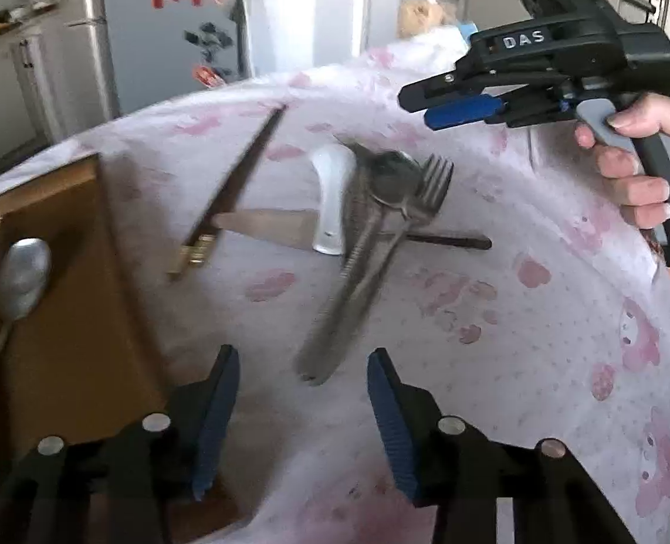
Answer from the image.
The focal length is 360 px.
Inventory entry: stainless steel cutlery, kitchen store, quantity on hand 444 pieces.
The metal spoon at pixel <23, 277> from the fork at pixel <437, 174>, distance? No need to be exact. -> ~31 cm
The fridge at pixel <161, 10>: how much farther than the spot at pixel <237, 180>? No need to be exact. -> ~34 cm
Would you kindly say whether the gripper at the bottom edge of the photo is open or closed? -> The gripper at the bottom edge is open.
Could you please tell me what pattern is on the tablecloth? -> Pink hearts and cartoon figures
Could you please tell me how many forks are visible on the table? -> There is one fork visible on the table.
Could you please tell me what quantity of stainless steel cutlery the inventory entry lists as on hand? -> The entry lists 444 pieces on hand.
